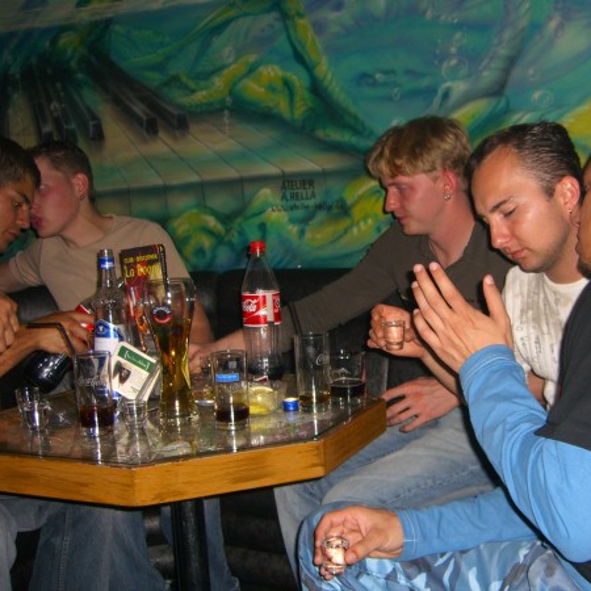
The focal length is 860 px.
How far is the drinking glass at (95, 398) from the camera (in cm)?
139.5
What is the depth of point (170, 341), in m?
1.44
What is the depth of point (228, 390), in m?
1.39
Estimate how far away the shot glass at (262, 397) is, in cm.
151.0
